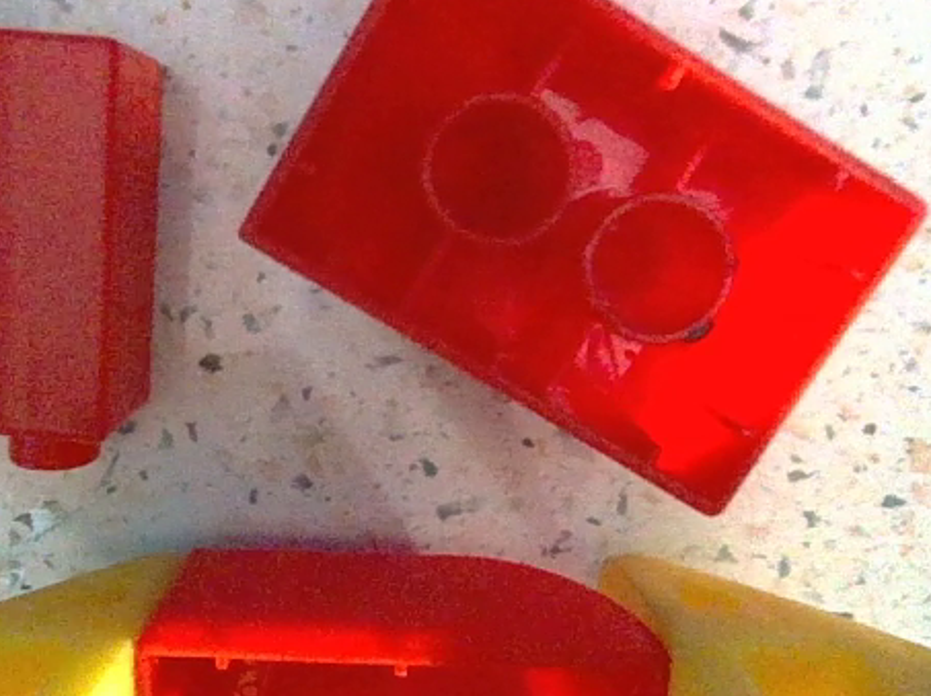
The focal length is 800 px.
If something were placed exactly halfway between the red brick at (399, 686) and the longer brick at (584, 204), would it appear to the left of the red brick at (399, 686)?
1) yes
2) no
2)
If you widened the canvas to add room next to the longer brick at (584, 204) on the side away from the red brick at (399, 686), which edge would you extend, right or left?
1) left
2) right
2)
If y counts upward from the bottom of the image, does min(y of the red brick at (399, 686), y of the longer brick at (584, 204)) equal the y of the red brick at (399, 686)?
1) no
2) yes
2)
